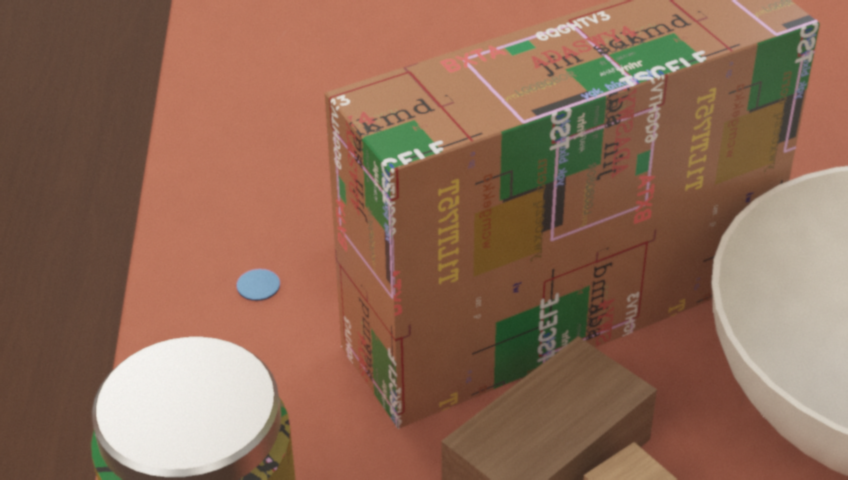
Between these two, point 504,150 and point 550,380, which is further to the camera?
point 550,380

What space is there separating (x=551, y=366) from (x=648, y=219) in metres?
0.084

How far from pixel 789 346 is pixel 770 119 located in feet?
0.378

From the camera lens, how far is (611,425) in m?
0.686

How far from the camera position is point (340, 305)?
74.8cm

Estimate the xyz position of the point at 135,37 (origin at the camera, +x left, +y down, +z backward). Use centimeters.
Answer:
(48.9, -34.3, -259.3)

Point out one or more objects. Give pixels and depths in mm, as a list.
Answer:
- coin (258, 285): 803 mm

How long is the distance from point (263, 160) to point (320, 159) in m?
0.033

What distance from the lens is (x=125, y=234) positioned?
7.285ft

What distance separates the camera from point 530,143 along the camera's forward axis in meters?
0.655

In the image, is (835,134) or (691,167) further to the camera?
(835,134)

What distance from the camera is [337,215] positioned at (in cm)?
70.5

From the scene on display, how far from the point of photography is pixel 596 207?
702mm

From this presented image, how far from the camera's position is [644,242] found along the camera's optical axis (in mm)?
736

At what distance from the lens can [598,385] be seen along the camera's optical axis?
70.4cm

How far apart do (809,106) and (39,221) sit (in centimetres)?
154.7

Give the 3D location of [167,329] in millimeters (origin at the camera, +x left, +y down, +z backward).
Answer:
(131, 46, -783)
